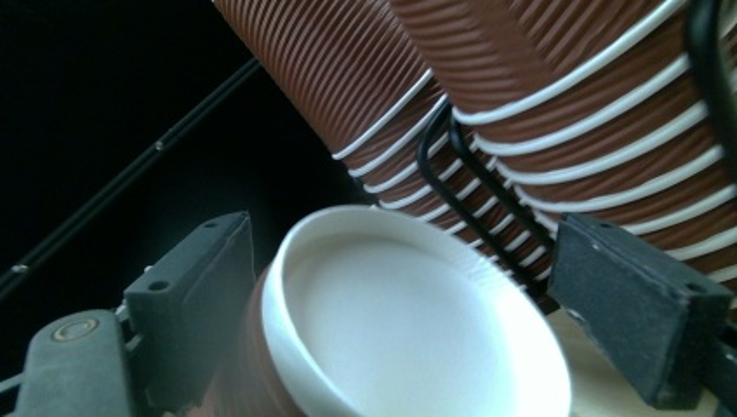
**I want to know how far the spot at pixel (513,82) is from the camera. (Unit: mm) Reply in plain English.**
The z-distance from the camera to the spot at pixel (513,82) is 107 millimeters.

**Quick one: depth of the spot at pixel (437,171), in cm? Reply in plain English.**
Looking through the camera, the spot at pixel (437,171) is about 19.0 centimeters away.

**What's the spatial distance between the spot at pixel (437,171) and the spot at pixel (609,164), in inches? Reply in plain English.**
distance from the spot at pixel (437,171) to the spot at pixel (609,164) is roughly 3.5 inches

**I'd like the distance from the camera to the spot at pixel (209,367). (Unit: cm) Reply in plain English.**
The spot at pixel (209,367) sits 7.0 centimeters from the camera.

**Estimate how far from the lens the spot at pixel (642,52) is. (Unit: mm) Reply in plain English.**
Along the camera's viewing axis, the spot at pixel (642,52) is 94 millimeters out.

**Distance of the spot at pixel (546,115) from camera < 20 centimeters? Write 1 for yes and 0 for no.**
1

